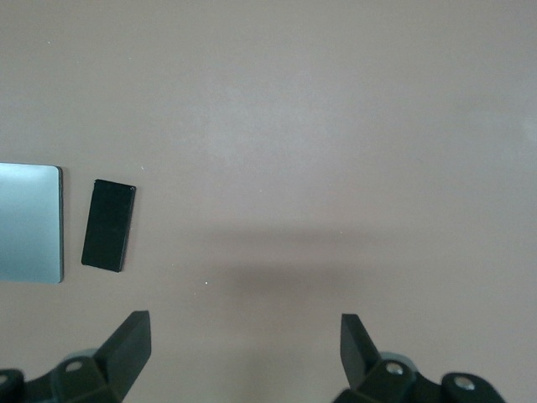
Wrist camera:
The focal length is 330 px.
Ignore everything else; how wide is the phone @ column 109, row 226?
76mm
